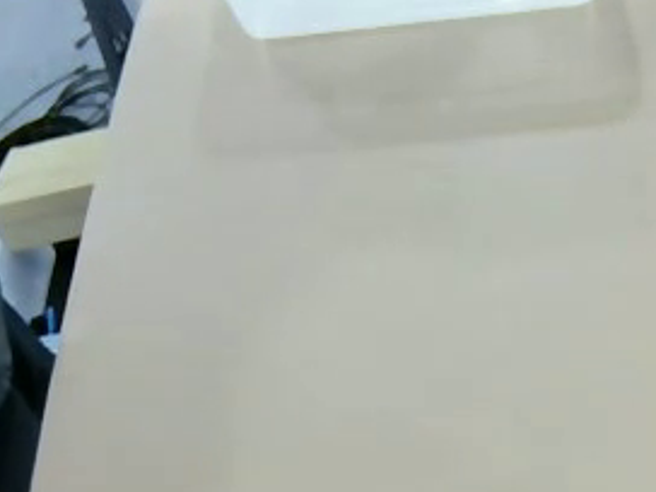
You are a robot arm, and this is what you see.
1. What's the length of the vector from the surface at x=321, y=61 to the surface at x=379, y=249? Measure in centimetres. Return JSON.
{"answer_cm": 20.3}
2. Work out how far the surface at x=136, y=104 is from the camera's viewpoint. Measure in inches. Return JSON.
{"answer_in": 28.3}
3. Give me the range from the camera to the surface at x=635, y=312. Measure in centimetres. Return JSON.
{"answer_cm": 50.2}
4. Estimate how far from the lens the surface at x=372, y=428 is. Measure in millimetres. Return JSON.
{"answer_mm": 494}
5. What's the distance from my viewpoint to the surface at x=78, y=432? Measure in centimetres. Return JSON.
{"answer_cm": 53.7}
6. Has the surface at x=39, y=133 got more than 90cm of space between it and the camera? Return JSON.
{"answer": true}
